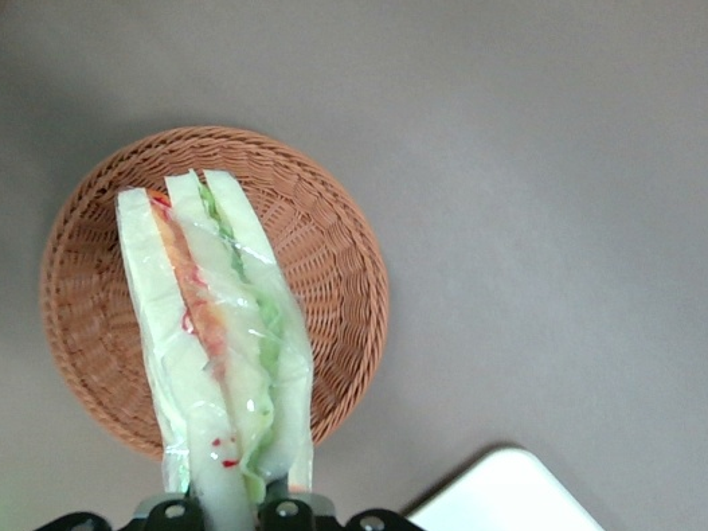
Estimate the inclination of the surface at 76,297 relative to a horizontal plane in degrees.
approx. 61 deg
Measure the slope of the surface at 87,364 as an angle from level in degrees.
approx. 63 deg
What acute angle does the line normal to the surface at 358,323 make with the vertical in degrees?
approx. 62 deg
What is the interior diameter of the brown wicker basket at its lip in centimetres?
approx. 26.7 centimeters
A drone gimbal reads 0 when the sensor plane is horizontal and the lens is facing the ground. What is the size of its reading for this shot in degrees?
approx. 8 deg
